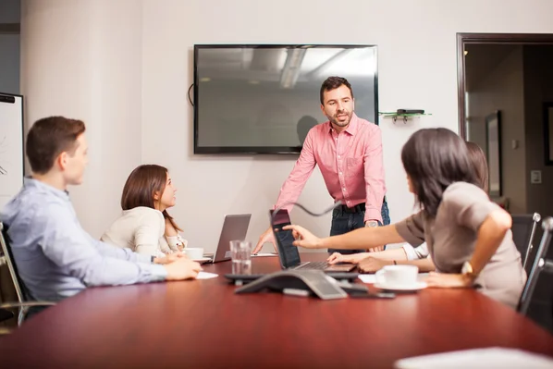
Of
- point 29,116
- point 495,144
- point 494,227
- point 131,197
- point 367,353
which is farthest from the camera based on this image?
point 495,144

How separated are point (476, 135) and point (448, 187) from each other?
7058 millimetres

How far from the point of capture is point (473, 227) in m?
1.75

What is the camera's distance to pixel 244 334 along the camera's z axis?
119 cm

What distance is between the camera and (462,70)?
172 inches

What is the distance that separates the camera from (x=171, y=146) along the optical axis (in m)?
4.31

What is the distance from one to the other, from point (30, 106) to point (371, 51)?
227 cm

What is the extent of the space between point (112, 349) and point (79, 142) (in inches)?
39.8

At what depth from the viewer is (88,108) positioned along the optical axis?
387 centimetres

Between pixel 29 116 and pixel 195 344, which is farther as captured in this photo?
pixel 29 116

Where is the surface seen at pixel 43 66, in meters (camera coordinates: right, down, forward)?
(-1.45, -0.74, 3.87)

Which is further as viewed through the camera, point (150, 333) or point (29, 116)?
point (29, 116)

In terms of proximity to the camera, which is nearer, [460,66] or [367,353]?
[367,353]

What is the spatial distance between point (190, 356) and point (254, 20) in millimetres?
3573

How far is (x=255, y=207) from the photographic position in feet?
14.1

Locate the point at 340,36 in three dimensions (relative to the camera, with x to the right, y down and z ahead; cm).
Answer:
(45, -103, 433)

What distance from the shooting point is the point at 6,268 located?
2.08 m

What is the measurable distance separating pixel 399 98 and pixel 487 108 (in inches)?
163

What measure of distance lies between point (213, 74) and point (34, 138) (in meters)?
2.47

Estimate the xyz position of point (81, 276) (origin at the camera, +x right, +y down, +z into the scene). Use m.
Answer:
(-0.56, 0.26, 1.79)

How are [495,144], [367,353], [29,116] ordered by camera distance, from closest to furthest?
[367,353] < [29,116] < [495,144]

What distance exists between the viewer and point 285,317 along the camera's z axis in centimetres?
133

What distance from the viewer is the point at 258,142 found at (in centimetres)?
427
